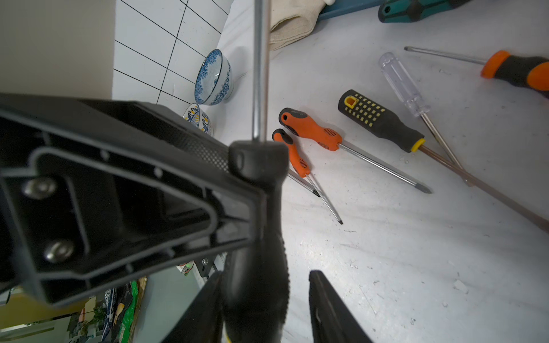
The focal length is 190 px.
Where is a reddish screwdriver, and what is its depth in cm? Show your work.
Position in the image: (304, 166)
Edge pixels: (275, 129), (342, 222)
Size in the image = √((342 − 275)² + (222 − 129)²) = 115 px
True size ≈ 15.4 cm
Depth = focal length × true size / size in the image = 190 × 15.4 / 115 = 25.4 cm
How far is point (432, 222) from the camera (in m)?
0.17
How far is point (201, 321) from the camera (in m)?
0.06
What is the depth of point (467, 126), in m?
0.16
